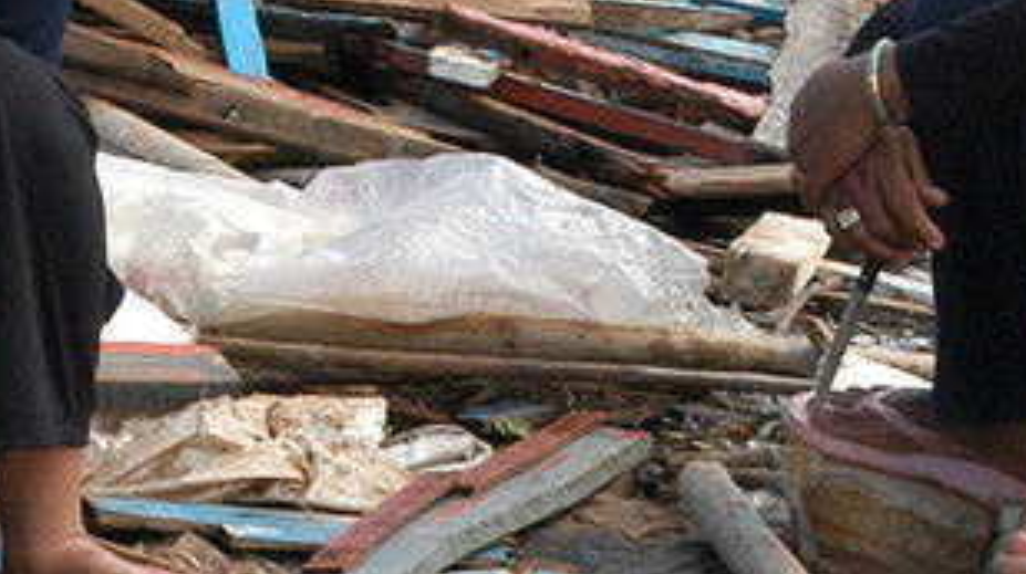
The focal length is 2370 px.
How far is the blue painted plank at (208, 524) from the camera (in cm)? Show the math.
Opposite edges: (85, 511), (343, 530)
Real span: about 34.1 cm
Apparent span = sqrt((343 - 85)^2 + (530 - 511)^2) = 259 px
Depth = focal length * real span / apparent span = 2370 * 34.1 / 259 = 312.0 cm
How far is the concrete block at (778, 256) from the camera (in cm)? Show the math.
Opposite edges: (802, 216), (740, 308)
Real span: about 18.9 cm
Apparent span = sqrt((802 - 740)^2 + (308 - 216)^2) = 111 px
Depth = focal length * real span / apparent span = 2370 * 18.9 / 111 = 403.5 cm
